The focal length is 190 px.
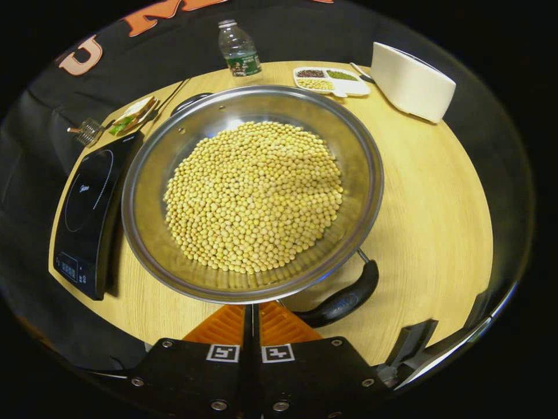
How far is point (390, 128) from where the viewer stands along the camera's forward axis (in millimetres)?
261

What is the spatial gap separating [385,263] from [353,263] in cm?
4.2

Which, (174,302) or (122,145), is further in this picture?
(122,145)

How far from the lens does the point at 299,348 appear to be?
2.38 inches

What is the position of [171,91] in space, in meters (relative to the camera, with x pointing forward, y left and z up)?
(0.463, 0.337, 0.483)

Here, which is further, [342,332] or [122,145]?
[122,145]

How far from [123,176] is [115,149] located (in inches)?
4.26

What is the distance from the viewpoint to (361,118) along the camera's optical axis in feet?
0.909

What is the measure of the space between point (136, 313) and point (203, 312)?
0.125 m

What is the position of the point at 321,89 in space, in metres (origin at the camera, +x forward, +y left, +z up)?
(0.304, -0.096, 0.269)

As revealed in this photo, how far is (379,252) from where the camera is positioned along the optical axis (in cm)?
19.3

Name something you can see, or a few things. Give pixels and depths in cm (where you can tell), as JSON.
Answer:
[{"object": "wooden table", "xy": [430, 191]}, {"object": "induction cooktop", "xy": [87, 215], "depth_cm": 21.1}]

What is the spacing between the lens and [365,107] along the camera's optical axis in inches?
11.35

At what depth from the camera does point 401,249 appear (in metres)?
0.190

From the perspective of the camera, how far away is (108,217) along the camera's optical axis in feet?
0.694

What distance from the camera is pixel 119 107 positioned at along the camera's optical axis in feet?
1.661

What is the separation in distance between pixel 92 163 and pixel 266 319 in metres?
0.495

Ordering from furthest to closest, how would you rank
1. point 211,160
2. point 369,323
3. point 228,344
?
point 211,160 > point 369,323 > point 228,344
